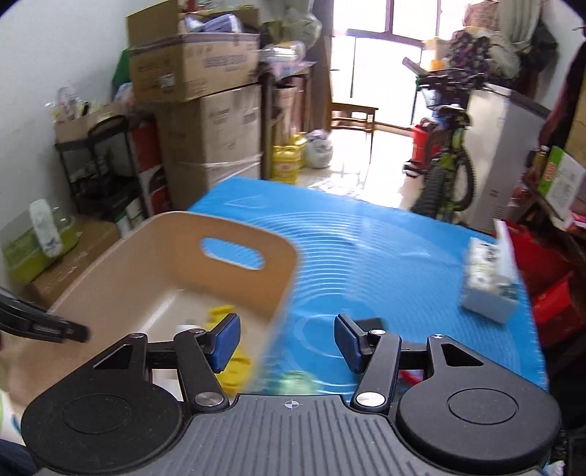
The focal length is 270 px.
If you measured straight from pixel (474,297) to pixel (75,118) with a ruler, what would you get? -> roughly 121.4 cm
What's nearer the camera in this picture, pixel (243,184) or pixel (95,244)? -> pixel (243,184)
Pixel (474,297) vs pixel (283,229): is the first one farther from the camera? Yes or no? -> no
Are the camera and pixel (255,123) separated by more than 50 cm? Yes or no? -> yes
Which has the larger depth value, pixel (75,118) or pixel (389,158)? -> pixel (389,158)
